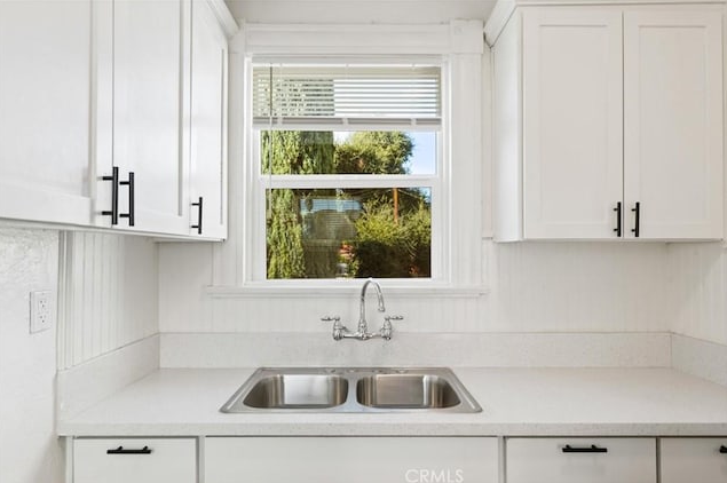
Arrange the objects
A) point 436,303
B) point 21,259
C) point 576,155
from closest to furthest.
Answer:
point 21,259, point 576,155, point 436,303

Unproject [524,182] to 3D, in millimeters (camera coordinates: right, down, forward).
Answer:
(586, -214, 1917)

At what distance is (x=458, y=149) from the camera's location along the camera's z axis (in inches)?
89.6

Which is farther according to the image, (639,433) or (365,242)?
(365,242)

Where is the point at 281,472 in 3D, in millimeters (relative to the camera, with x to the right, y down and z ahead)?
(-241, 675, 1542)

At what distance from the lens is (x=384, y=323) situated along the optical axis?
2228mm

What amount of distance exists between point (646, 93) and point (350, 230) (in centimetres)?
128

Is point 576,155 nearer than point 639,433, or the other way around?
point 639,433

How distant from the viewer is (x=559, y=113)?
75.4 inches

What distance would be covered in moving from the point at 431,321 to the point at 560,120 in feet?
3.12

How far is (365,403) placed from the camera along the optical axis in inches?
82.5

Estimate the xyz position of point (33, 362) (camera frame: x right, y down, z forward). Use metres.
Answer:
(-0.88, 0.32, 1.41)

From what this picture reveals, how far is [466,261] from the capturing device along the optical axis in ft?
7.45

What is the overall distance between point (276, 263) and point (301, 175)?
42 cm

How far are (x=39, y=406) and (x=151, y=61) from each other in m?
0.98

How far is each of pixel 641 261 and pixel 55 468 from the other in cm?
227

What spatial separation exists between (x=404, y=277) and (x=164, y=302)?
1054mm

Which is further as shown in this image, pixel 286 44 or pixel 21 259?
pixel 286 44

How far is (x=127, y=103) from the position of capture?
4.12 feet

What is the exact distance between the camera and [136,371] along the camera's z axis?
2.02 m

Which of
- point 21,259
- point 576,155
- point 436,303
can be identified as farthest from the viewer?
point 436,303

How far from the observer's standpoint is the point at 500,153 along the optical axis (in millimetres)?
2167

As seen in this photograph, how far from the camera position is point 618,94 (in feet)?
6.28
